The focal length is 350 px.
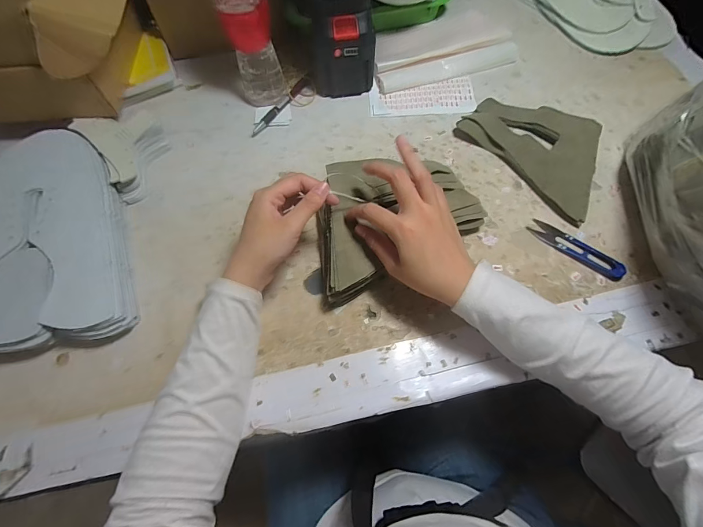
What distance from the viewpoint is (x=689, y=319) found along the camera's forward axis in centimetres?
34.8

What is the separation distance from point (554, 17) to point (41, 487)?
86.5cm

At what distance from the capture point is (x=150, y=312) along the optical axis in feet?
1.25

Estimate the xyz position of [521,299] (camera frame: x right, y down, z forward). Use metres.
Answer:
(0.147, 0.031, 0.305)

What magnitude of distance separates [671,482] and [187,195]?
0.54 metres

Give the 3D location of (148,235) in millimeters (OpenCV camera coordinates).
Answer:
(-239, -33, 416)

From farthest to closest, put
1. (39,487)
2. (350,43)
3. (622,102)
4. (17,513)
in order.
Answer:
(17,513) > (622,102) > (350,43) > (39,487)

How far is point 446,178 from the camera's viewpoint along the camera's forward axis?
41.6 centimetres

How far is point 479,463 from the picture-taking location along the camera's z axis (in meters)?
0.46

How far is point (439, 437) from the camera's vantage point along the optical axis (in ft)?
1.62

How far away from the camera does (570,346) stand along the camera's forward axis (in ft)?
0.96

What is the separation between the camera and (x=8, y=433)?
338 mm

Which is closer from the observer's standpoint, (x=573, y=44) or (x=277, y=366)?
(x=277, y=366)

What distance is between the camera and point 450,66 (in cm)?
50.8

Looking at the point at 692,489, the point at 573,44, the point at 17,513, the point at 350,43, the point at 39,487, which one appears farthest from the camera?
the point at 17,513

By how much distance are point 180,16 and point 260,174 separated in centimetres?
25.6

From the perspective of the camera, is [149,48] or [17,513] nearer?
[149,48]

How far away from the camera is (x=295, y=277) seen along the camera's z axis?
0.39 meters

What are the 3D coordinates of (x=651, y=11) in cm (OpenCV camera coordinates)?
(44.7, -37.4, 52.3)

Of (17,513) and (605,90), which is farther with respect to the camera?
(17,513)

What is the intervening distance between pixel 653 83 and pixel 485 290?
450 millimetres

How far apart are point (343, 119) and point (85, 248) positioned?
13.61 inches

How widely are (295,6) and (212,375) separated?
0.54m
